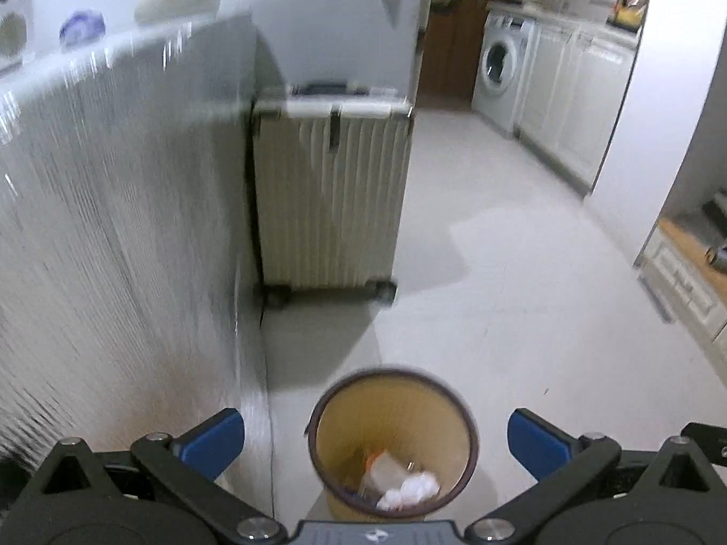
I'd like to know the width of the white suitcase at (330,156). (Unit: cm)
roughly 33.5 centimetres
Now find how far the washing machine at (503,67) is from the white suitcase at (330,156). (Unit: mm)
roughly 2127 millimetres
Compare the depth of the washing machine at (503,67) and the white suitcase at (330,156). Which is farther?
the washing machine
